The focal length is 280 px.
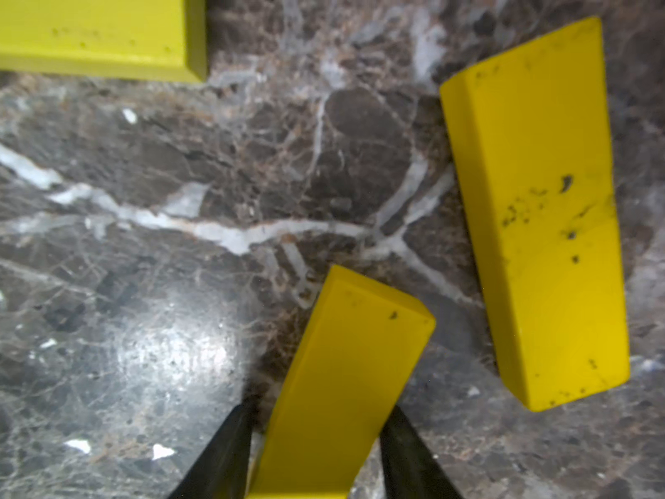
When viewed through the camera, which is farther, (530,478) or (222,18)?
(530,478)

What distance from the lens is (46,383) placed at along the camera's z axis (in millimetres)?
85

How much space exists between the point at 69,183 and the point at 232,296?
54mm

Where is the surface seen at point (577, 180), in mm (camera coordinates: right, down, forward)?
(59, -16, 72)

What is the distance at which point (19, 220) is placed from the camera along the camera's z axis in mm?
74

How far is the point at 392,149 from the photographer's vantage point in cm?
8.1

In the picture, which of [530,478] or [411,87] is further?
[530,478]

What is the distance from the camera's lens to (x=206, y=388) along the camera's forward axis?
9.0cm

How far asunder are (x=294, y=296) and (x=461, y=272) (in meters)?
0.05

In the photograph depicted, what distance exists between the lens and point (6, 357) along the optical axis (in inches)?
3.21

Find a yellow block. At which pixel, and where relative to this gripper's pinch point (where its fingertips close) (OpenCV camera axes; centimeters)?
(350, 353), offset (1.1, -2.6, -1.7)

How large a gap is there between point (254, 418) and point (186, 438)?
0.03 metres

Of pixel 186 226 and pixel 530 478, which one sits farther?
pixel 530 478

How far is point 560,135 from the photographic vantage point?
70 mm

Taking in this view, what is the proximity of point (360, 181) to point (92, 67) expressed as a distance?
0.228 ft

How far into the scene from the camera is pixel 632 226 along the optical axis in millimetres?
93

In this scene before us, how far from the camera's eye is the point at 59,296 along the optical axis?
7.9 centimetres

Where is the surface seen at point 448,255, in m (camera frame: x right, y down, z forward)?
(0.035, 0.002, 0.089)
